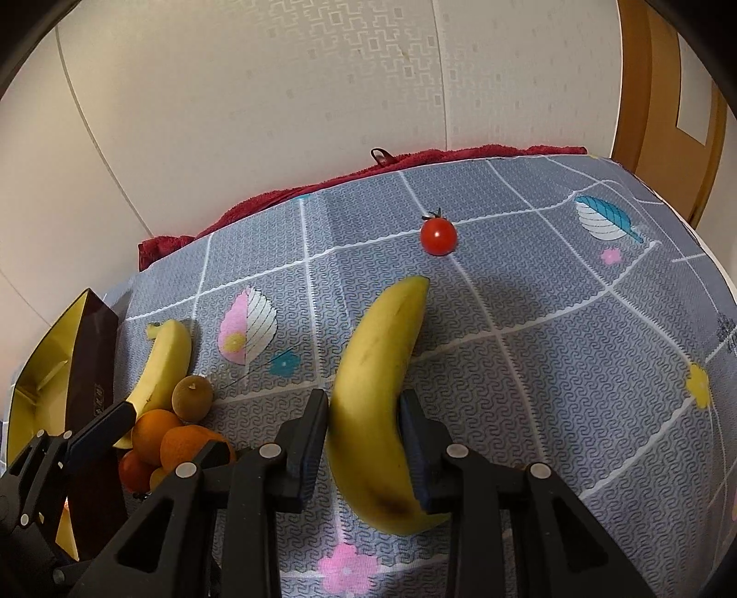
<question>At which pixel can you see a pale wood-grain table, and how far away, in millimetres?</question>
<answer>No pale wood-grain table visible.</answer>
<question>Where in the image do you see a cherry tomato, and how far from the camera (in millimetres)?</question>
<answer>[437, 236], 180 mm</answer>
